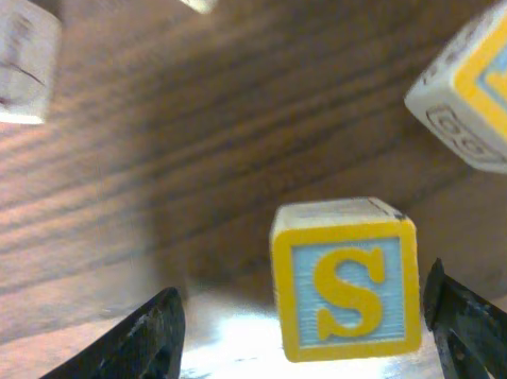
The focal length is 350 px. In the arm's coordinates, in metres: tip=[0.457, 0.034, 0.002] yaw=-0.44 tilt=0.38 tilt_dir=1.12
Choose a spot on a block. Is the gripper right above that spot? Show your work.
Block: at (343, 240)
Going straight down, the gripper lands at: (295, 312)
Gap right in the picture ~ 0.010 m
Gap up in the picture ~ 0.026 m
Picture right, in the arm's axes = (cos(yaw), sin(yaw)) = (cos(-0.44), sin(-0.44)) = (0.905, -0.426)
Picture up, in the arm's axes = (-sin(yaw), cos(yaw)) = (0.426, 0.905)
Move = gap right * picture right + gap up * picture up = 0.010 * (0.905, -0.426) + 0.026 * (0.426, 0.905) = (0.020, 0.019) m
Target = tip + move = (0.457, 0.034) + (0.020, 0.019) = (0.477, 0.053) m
Length of the move = sqrt(0.020**2 + 0.019**2) = 0.028 m
Lined up (within 0.02 m)? 0.028 >= 0.02, so no
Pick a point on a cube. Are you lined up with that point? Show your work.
Cube: at (10, 32)
Going straight down, the gripper lands at: (295, 312)
Gap right in the picture ~ -0.066 m
Gap up in the picture ~ 0.070 m
Picture right, in the arm's axes = (cos(yaw), sin(yaw)) = (cos(-0.44), sin(-0.44)) = (0.905, -0.426)
Picture up, in the arm's axes = (-sin(yaw), cos(yaw)) = (0.426, 0.905)
Move = gap right * picture right + gap up * picture up = -0.066 * (0.905, -0.426) + 0.070 * (0.426, 0.905) = (-0.030, 0.091) m
Target = tip + move = (0.457, 0.034) + (-0.030, 0.091) = (0.427, 0.125) m
Length of the move = sqrt((-0.030)**2 + 0.091**2) = 0.096 m
Lined up (within 0.02 m)? 0.096 >= 0.02, so no
